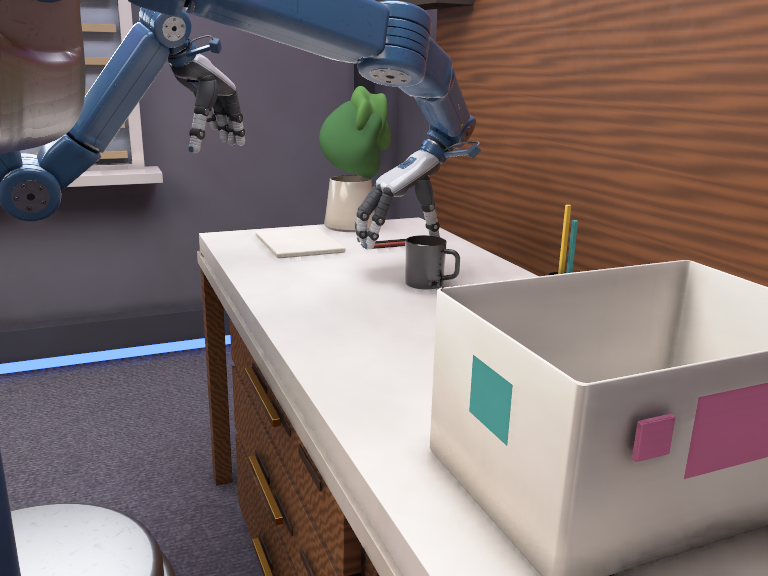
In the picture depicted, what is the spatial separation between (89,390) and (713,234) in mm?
2274

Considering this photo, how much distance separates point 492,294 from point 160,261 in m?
2.425

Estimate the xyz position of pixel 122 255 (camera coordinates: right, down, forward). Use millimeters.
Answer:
(-1100, -137, 2969)

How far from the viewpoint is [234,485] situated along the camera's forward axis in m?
2.144

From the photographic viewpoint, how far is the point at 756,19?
49.59 inches

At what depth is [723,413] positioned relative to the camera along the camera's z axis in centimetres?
68.8

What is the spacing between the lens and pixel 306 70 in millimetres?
3034

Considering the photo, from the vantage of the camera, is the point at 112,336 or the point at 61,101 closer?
the point at 61,101

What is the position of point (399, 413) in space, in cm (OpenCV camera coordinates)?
(2.2, 17.9, 100.5)

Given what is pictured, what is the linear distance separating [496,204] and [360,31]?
111.5 centimetres

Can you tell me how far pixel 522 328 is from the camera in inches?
35.97

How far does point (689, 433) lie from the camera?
67.8cm

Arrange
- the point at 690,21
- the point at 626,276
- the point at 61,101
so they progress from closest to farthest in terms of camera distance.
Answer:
1. the point at 626,276
2. the point at 61,101
3. the point at 690,21

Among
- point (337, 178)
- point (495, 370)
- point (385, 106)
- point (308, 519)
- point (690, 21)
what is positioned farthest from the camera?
point (337, 178)

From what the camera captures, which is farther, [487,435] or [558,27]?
[558,27]

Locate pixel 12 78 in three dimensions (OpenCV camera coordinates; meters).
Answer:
(-0.498, -0.281, 0.946)

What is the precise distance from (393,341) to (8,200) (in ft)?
2.635

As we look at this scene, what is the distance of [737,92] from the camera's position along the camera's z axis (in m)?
1.311

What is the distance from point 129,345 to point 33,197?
1.702m

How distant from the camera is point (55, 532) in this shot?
1462 mm

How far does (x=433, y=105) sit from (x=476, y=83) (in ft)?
2.991

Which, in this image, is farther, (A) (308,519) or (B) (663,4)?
(B) (663,4)

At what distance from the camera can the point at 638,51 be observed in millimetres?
1530
